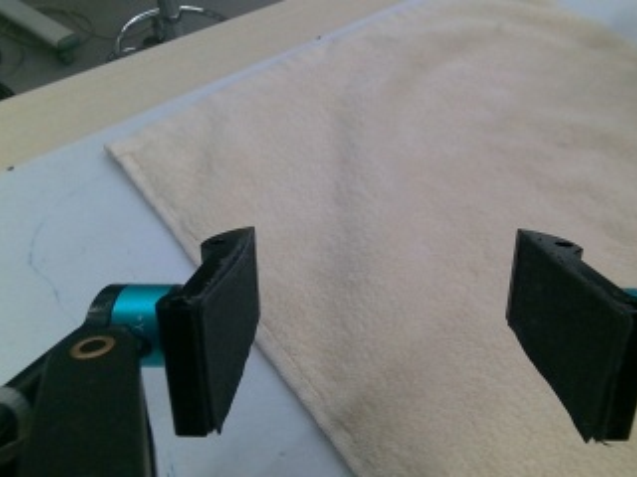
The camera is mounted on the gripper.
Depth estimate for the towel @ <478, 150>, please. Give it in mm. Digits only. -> 242
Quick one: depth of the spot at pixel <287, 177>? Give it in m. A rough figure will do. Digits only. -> 0.22
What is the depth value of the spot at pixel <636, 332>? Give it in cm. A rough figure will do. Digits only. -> 7
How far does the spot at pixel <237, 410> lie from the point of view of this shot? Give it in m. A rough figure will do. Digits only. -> 0.16
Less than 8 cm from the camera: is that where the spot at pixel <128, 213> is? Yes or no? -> no
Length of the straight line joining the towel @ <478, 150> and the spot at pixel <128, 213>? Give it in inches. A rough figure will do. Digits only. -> 7
